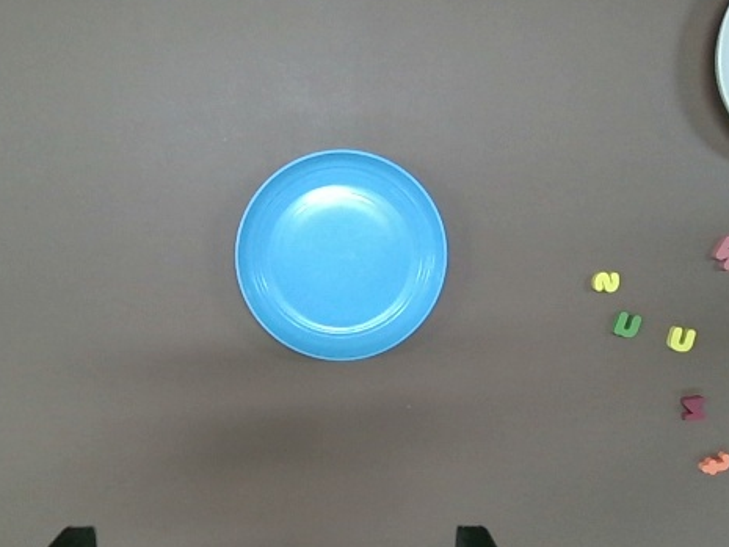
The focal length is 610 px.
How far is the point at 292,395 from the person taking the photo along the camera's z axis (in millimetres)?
606

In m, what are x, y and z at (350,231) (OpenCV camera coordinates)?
(-0.015, -0.040, 0.590)

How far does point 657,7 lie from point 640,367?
1.140 ft

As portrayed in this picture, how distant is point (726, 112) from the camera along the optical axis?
0.619 meters

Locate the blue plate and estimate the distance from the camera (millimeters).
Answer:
(342, 254), 591 millimeters

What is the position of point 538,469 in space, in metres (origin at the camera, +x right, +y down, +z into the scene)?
(0.182, 0.206, 0.641)

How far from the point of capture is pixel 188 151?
0.571 m

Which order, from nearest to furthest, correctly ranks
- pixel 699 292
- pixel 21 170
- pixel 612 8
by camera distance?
pixel 21 170 → pixel 612 8 → pixel 699 292

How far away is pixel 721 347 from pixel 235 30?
57.6 centimetres

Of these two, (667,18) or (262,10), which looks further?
(667,18)

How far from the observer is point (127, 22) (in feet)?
1.816

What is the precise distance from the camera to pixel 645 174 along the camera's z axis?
2.027ft

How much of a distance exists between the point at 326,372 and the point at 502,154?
272 millimetres

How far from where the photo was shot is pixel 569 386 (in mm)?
634

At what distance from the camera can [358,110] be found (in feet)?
1.912

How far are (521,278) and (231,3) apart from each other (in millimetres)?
379

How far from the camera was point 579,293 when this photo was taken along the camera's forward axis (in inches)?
24.58

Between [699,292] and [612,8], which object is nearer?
[612,8]
